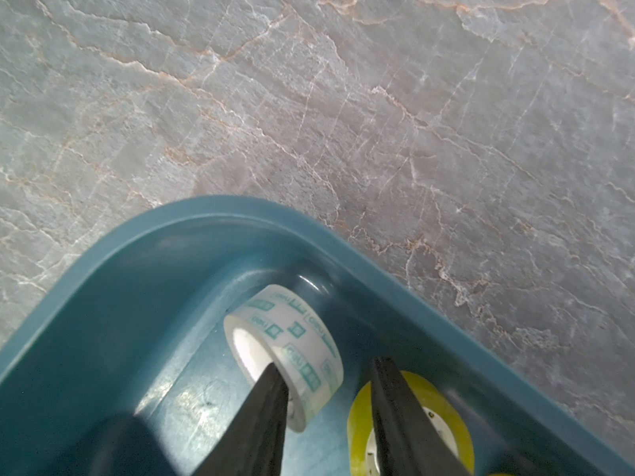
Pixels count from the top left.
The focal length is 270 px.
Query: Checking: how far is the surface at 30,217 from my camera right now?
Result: 0.146 m or so.
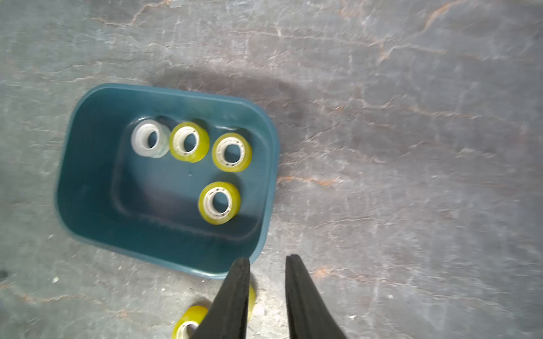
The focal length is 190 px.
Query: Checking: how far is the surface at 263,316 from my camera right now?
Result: 0.232 m or so.
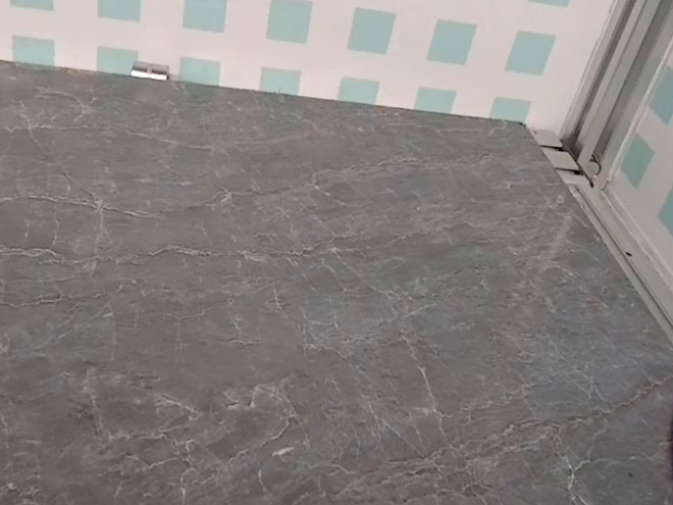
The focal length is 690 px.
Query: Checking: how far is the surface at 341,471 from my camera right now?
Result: 0.258 m or so.
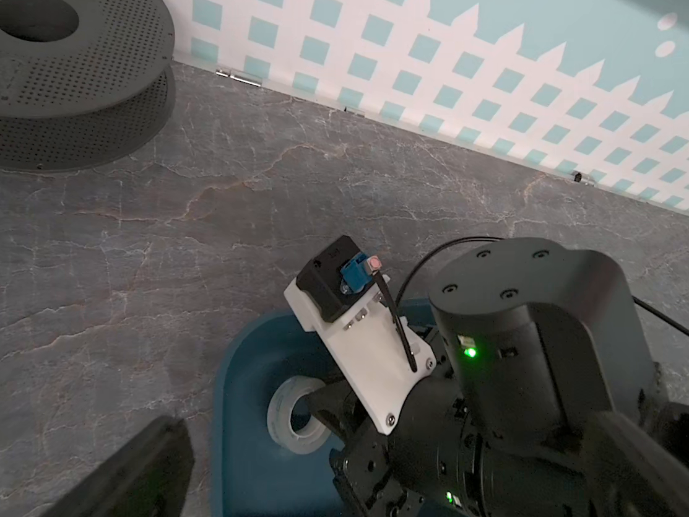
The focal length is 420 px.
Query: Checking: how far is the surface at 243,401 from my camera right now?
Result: 0.332 m or so.
